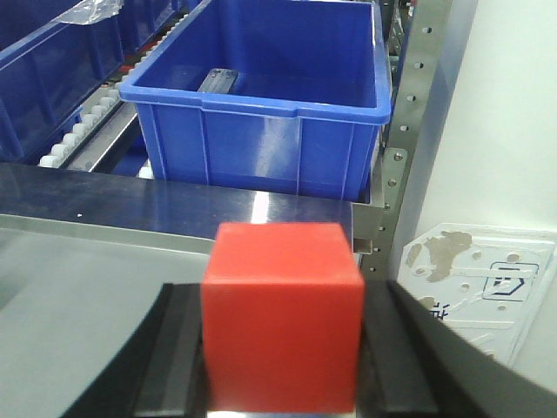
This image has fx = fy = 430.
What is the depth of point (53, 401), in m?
0.338
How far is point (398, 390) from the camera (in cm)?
7.4
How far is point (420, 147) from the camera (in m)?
0.841
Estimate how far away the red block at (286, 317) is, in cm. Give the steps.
Real size ≈ 3.1 cm
Edge pixels: (203, 317), (360, 317)
Size in the image = 360 - 203 = 157 px
Distance = focal length · real size / size in the image = 430 · 3.1 / 157 = 8.5 cm
